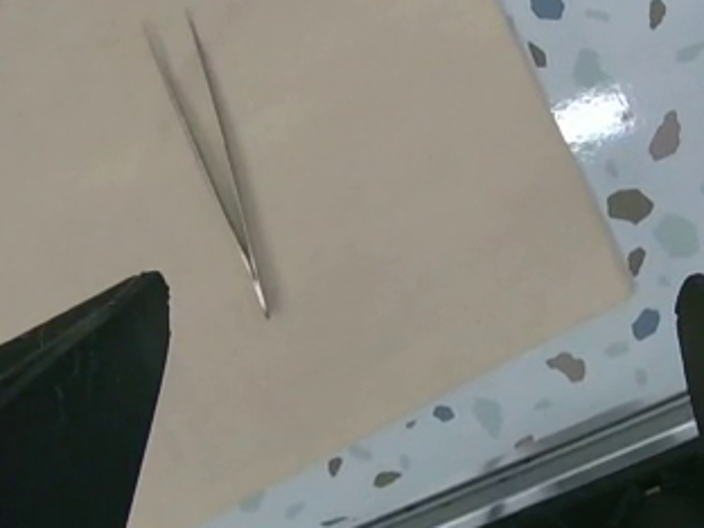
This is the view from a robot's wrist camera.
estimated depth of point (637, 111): 37.3 centimetres
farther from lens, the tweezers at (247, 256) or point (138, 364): the tweezers at (247, 256)
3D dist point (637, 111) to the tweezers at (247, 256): 18.0 centimetres
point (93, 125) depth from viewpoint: 36.8 centimetres
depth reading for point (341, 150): 37.4 centimetres
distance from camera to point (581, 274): 39.4 centimetres
